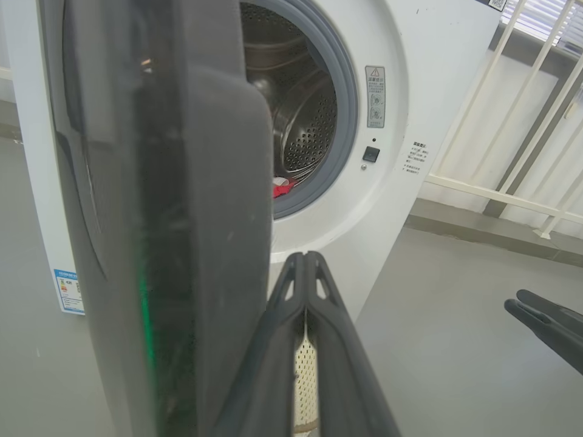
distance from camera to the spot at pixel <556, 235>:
144.0 cm.
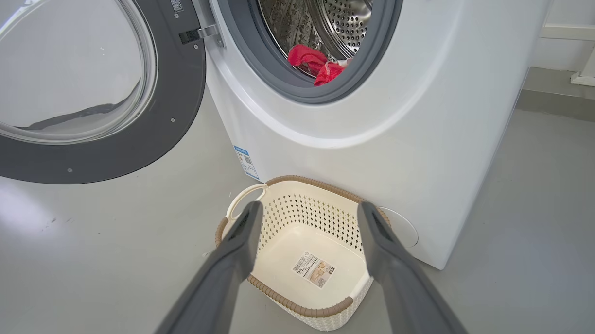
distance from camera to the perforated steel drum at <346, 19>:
59.5 cm.
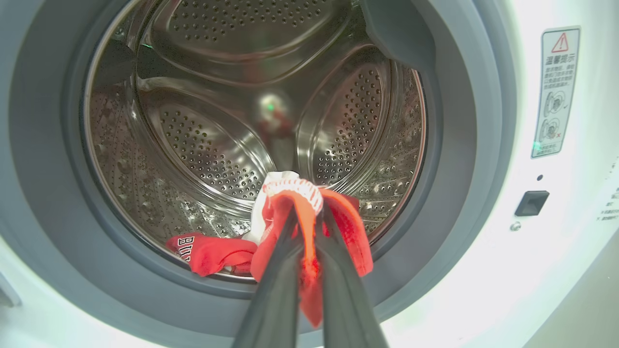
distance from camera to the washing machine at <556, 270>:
17.7 cm.
